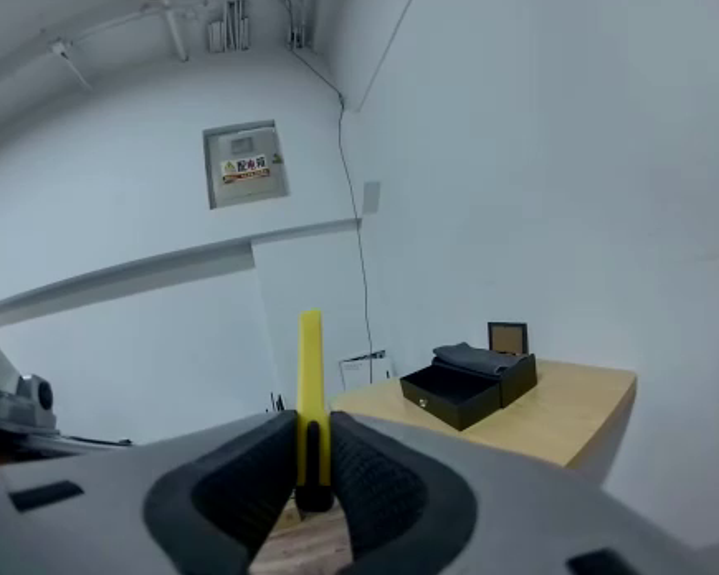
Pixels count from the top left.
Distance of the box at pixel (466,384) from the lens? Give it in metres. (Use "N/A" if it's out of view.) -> 0.605 m
